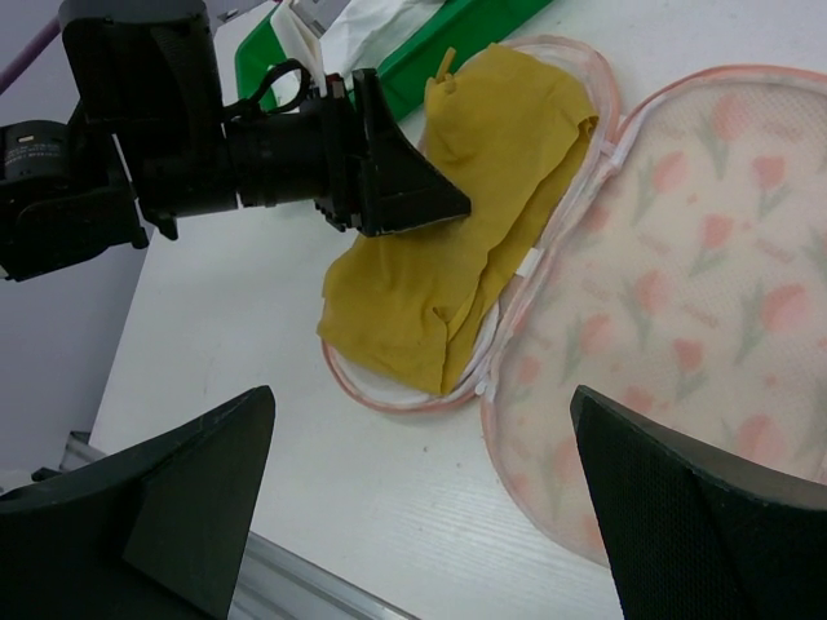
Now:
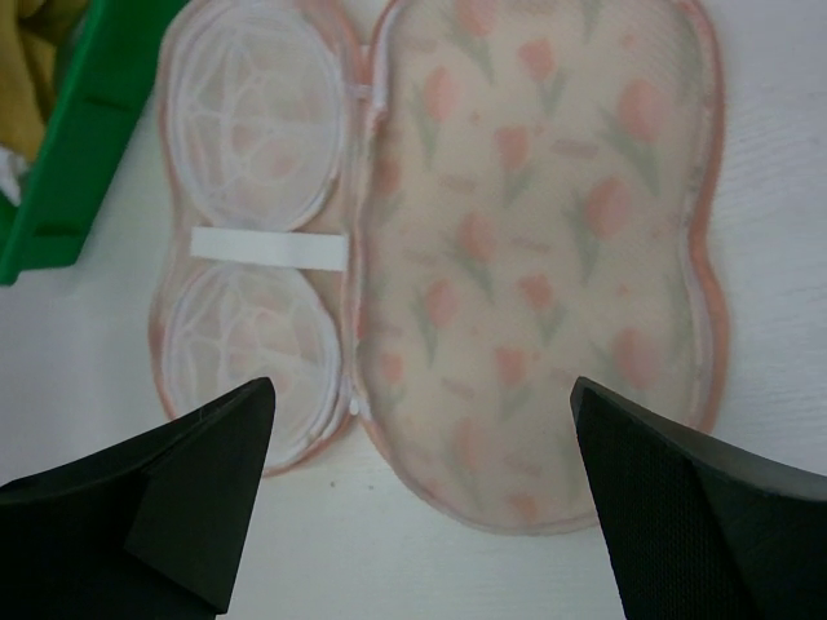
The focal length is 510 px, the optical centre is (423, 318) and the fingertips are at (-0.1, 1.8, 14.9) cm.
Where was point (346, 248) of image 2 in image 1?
[537, 260]
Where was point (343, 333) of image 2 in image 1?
[501, 324]
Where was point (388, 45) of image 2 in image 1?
[642, 122]
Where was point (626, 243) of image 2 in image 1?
[791, 343]
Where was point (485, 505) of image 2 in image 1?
[560, 515]
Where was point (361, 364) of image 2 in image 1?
[504, 355]
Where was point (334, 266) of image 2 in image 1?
[519, 271]
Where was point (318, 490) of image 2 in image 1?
[410, 448]
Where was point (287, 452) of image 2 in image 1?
[407, 398]
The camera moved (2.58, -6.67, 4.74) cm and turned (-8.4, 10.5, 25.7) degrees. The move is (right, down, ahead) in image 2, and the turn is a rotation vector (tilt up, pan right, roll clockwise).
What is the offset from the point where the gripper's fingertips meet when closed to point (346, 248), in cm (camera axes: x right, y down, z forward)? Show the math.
In image 1: (537, 260)
Lens distortion: small
Without the rotation = (537, 260) rotated by (8.4, -10.5, -25.7) degrees = (393, 162)
Disparity in y = 162 − 248 = -86 px
Pixels from centre = 162 − 318 = -156 px
Depth = (focal length × move down − pixels from centre × move ahead) ÷ disparity = (510 × (-6.67) − (-156) × 4.74) ÷ (-86) = (-3401.7 − (-739.44)) ÷ (-86) = -2662.26 ÷ (-86) = 31.0 cm
Right of the camera = (x − centre x) × depth ÷ focal length = (346 − 423) × 31.0 ÷ 510 = -4.7 cm
Down from the camera = (y − centre y) × depth ÷ focal length = (248 − 318) × 31.0 ÷ 510 = -4.3 cm
From the fingertips = (right, down, depth) − fingertips = (-4.7, -4.3, 31.0) − (-0.1, 1.8, 14.9) = (-4.6, -6.1, 16.1) cm
Would the fingertips close on that exact spot? no
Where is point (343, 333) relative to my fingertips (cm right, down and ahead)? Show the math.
In image 1: (501, 324)
Lens distortion: small
Without the rotation = (501, 324) rotated by (8.4, -10.5, -25.7) degrees = (389, 237)
Disparity in y = 237 − 333 = -96 px
Pixels from centre = 237 − 318 = -81 px
Depth = (focal length × move down − pixels from centre × move ahead) ÷ disparity = (510 × (-6.67) − (-81) × 4.74) ÷ (-96) = (-3401.7 − (-383.94)) ÷ (-96) = -3017.76 ÷ (-96) = 31.4 cm
Right of the camera = (x − centre x) × depth ÷ focal length = (343 − 423) × 31.4 ÷ 510 = -4.9 cm
Down from the camera = (y − centre y) × depth ÷ focal length = (333 − 318) × 31.4 ÷ 510 = 0.9 cm
From the fingertips = (right, down, depth) − fingertips = (-4.9, 0.9, 31.4) − (-0.1, 1.8, 14.9) = (-4.8, -0.9, 16.5) cm
Would the fingertips close on that exact spot? no
